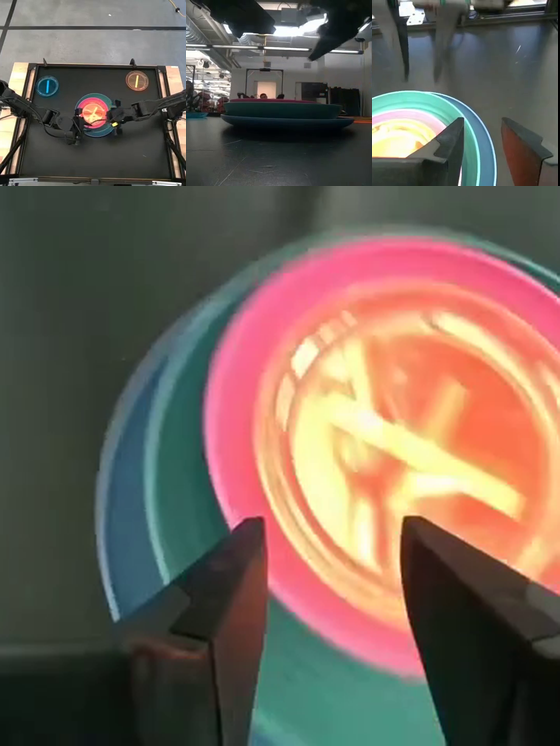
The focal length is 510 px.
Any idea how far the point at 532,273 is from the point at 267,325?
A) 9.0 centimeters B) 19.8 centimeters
B
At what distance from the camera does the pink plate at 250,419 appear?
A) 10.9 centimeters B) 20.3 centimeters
B
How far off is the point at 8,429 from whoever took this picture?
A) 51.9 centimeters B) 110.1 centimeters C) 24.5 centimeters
C
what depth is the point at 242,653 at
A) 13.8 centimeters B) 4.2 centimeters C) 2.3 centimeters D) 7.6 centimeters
D
